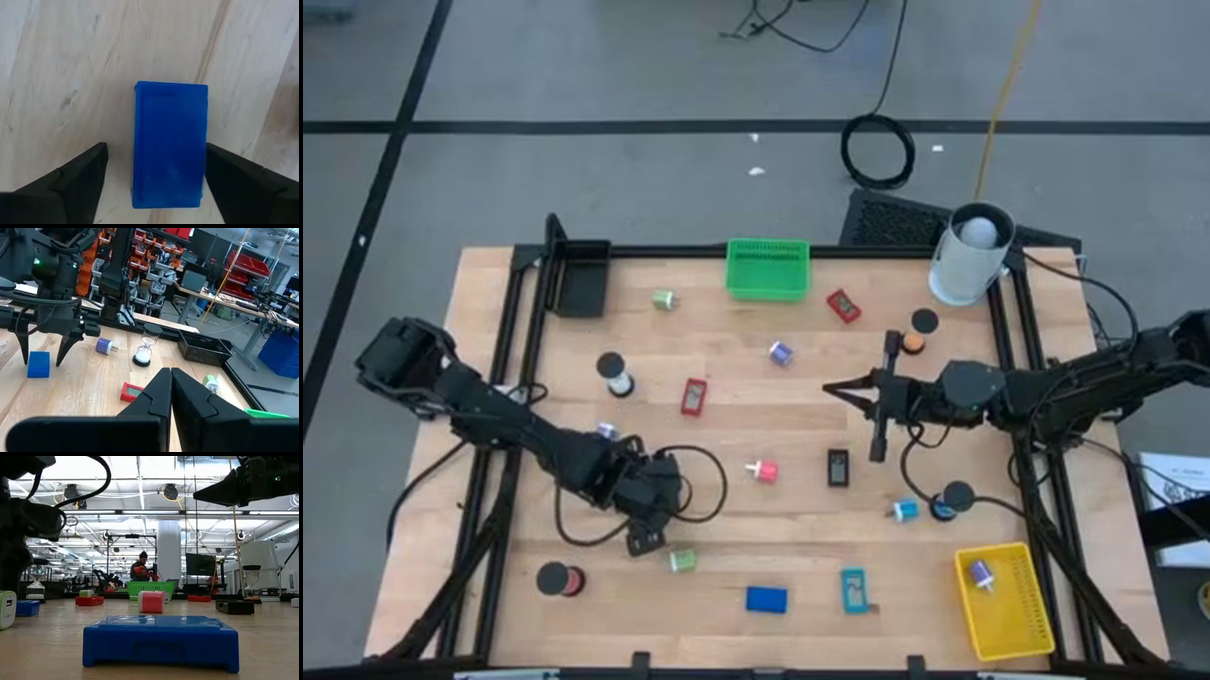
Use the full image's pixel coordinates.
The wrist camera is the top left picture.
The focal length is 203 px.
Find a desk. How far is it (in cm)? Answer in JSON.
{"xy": [14, 81], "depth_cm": 10.2}
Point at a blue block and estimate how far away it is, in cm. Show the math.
Pixel: (170, 144)
Opposite edges: (168, 207), (172, 82)
Size in the image = sqrt((172 - 168)**2 + (207 - 82)**2) = 125 px
True size ~ 5.8 cm
Depth = focal length * true size / size in the image = 203 * 5.8 / 125 = 9.4 cm
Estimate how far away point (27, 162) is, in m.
0.106
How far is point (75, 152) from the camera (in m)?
0.108
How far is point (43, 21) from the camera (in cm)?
10.0
